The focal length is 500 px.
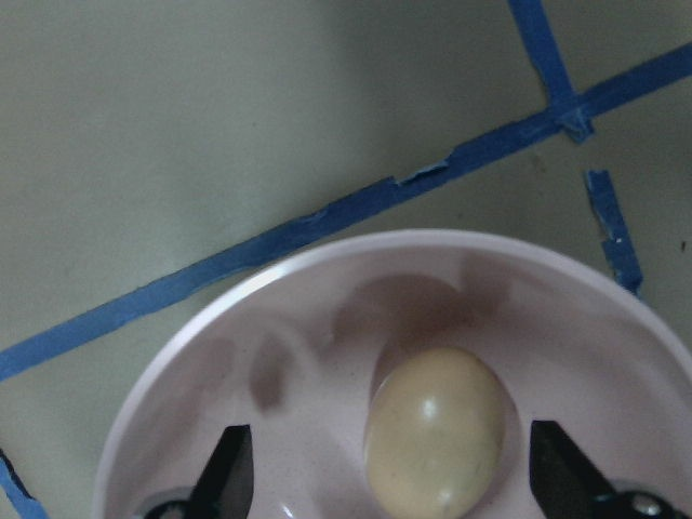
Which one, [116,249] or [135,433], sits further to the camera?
[116,249]

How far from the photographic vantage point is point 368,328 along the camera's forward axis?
0.553 ft

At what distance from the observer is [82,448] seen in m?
0.18

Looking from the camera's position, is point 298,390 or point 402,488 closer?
point 402,488

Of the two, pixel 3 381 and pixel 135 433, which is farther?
pixel 3 381

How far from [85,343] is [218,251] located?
0.190ft

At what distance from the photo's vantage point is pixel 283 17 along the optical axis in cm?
15.9

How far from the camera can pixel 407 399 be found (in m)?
0.15

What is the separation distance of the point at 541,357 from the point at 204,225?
119mm

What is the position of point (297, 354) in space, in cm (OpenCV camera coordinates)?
(-1.8, 3.2, 16.7)

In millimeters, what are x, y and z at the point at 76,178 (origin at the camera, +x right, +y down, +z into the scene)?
(-91, -27, 166)

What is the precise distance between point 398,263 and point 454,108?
5.5 cm

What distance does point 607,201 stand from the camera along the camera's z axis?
0.17 m

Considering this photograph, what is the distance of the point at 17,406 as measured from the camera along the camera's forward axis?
0.18 meters

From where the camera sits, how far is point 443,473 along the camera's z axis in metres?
0.15

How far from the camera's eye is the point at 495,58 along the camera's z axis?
0.16 m

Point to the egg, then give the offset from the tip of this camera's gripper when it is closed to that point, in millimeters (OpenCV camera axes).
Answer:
(436, 431), offset (13, -8, -14)

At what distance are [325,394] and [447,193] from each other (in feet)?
0.26
